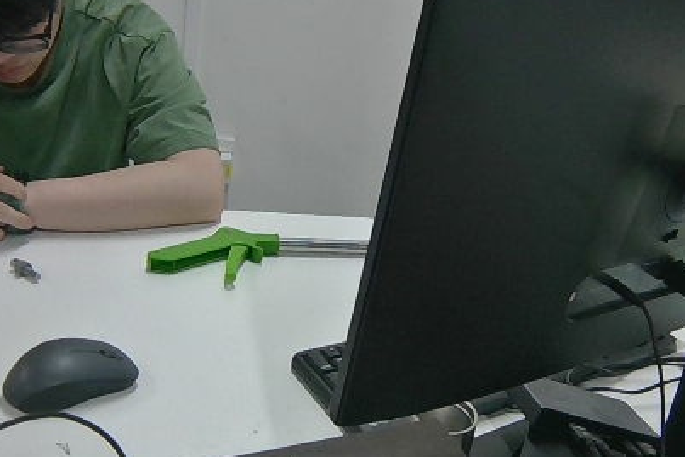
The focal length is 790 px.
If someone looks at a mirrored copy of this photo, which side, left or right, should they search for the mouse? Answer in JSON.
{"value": "right"}
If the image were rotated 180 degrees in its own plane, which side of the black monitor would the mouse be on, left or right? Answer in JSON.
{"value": "right"}
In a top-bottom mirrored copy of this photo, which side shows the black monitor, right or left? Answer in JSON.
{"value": "right"}
